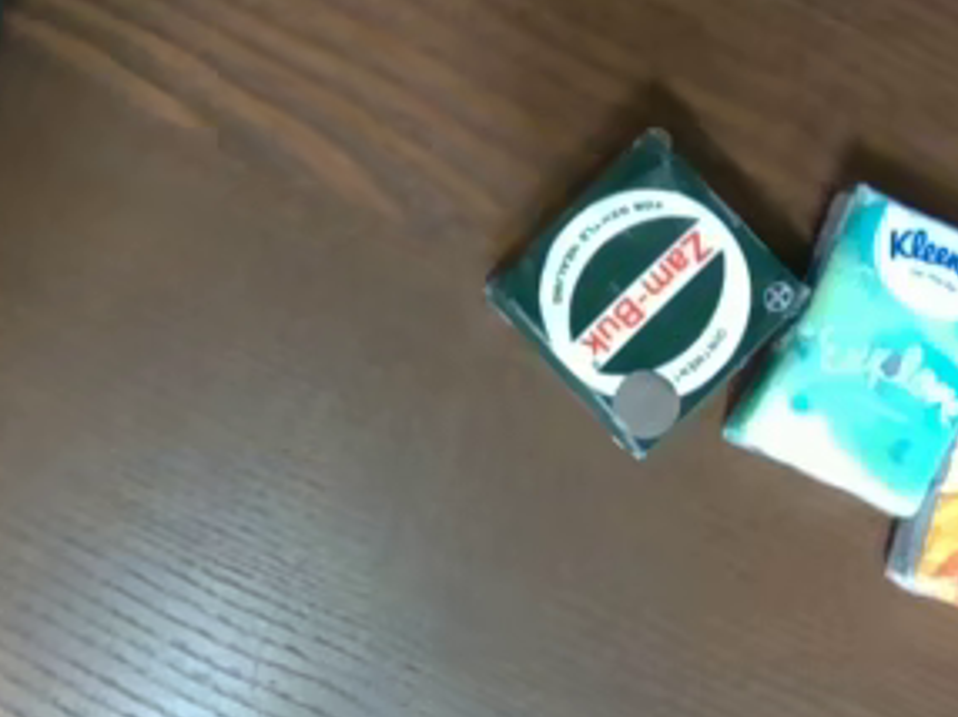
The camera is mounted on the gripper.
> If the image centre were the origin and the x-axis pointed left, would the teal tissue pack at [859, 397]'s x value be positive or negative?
negative
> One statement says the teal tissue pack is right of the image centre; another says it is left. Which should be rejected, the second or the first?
the second
